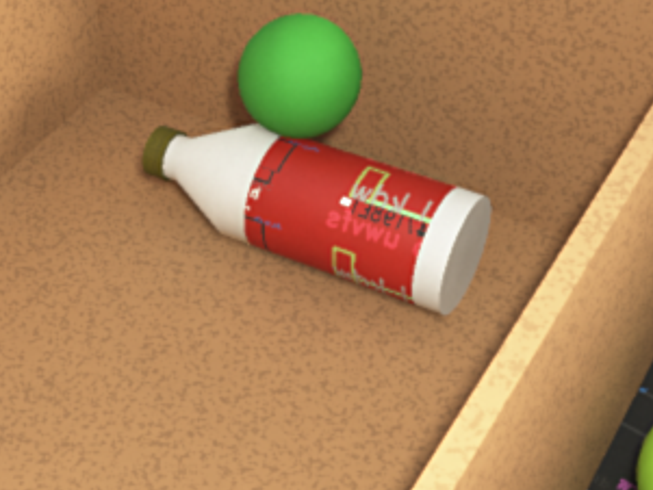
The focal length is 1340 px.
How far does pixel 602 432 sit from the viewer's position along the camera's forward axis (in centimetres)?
61.6

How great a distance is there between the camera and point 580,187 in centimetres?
75.1

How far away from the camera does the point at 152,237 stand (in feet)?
2.517

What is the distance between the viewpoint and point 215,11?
2.624 ft

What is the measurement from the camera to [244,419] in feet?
2.175

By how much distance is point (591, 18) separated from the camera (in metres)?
0.688
